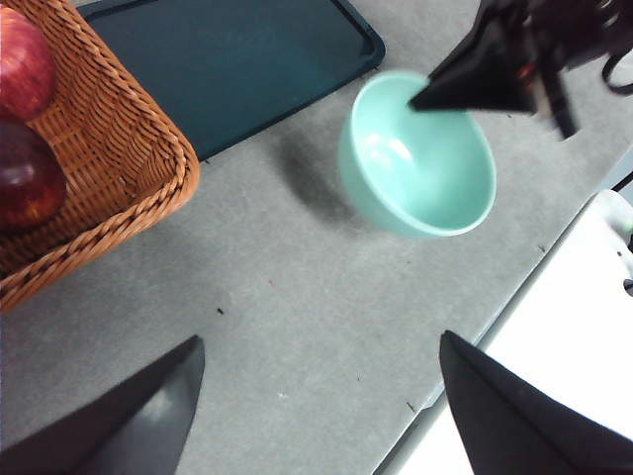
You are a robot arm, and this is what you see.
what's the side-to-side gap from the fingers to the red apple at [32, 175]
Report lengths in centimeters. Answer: Left by 16.3 cm
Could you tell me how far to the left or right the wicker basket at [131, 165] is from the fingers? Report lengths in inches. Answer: Left by 5.3 in
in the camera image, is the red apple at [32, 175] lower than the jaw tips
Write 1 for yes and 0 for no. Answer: 0
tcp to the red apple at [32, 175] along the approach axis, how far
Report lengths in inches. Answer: 5.6 in
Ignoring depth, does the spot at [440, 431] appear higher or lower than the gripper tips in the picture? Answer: Lower
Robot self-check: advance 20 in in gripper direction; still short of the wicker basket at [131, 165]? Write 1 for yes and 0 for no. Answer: 0
